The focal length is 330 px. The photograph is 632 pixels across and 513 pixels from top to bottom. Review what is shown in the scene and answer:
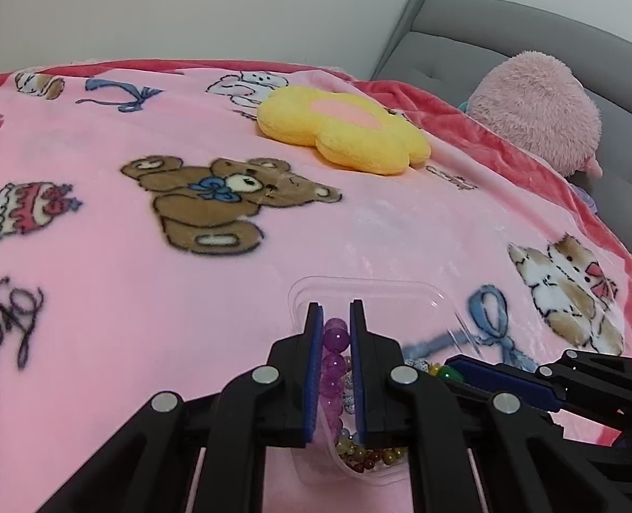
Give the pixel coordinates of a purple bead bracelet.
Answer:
(334, 365)

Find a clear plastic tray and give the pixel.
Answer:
(371, 290)

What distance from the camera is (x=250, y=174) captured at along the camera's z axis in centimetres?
36.6

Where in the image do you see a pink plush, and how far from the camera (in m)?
(535, 113), 0.645 m

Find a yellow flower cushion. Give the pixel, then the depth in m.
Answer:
(344,131), 0.449 m

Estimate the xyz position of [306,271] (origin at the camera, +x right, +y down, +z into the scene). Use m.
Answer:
(-0.007, 0.012, 0.266)

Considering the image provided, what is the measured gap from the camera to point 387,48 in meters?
1.230

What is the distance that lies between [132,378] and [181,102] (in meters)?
0.502

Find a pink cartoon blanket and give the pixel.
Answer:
[132,261]

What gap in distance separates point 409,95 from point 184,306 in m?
0.833

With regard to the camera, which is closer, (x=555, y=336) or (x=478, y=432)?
(x=478, y=432)

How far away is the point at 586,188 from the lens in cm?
62.5

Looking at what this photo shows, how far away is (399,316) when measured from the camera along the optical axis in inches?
10.02

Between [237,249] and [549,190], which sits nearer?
[237,249]

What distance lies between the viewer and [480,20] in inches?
34.65

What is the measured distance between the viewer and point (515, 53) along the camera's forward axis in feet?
2.609

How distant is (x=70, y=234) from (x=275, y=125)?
0.348 meters

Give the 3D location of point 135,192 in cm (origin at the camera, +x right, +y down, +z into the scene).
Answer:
(-17.3, -5.7, 27.3)

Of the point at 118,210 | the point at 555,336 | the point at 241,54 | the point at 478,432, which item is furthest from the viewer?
the point at 241,54

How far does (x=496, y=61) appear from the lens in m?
0.851

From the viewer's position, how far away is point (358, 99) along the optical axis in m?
0.625

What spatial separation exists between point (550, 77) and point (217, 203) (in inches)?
34.64
